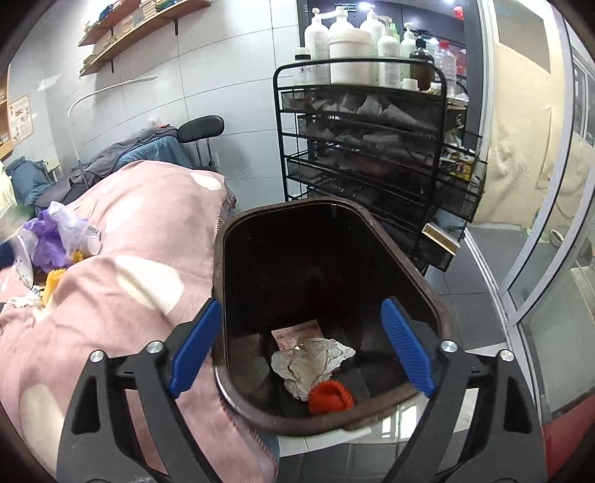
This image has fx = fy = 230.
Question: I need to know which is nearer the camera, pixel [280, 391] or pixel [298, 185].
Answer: Pixel [280, 391].

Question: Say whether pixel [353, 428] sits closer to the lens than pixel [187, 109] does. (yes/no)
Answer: Yes.

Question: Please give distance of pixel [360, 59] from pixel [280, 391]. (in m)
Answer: ~0.667 meters.

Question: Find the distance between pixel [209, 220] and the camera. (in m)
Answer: ~0.311 meters.

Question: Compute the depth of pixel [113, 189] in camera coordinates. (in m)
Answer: ~0.305 meters.

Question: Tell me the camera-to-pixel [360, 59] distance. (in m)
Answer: ~0.343 meters.

